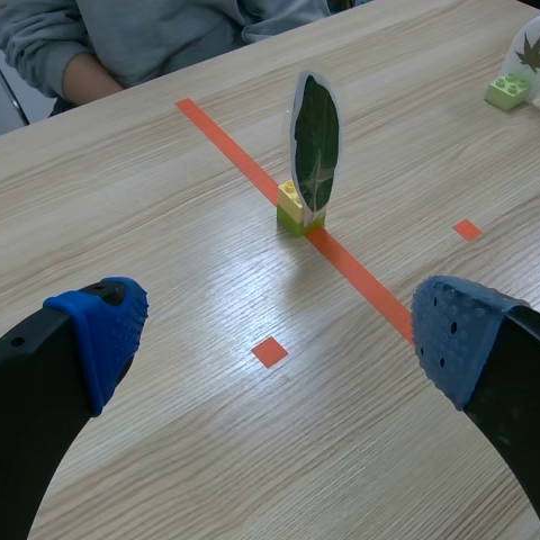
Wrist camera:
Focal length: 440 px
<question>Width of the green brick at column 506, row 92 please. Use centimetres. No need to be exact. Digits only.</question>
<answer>4</answer>
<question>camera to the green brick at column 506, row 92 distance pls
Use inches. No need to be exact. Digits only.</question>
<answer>19</answer>
